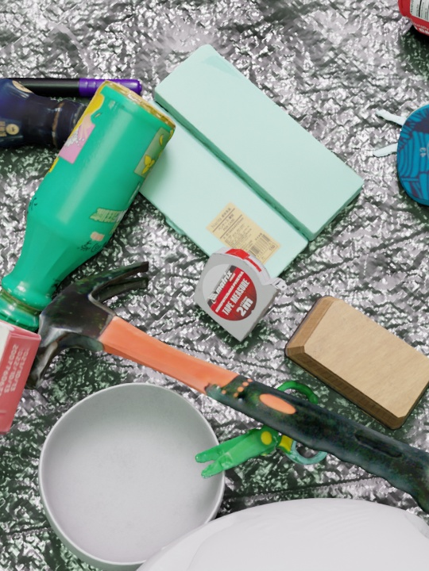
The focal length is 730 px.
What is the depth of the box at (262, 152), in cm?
60.9
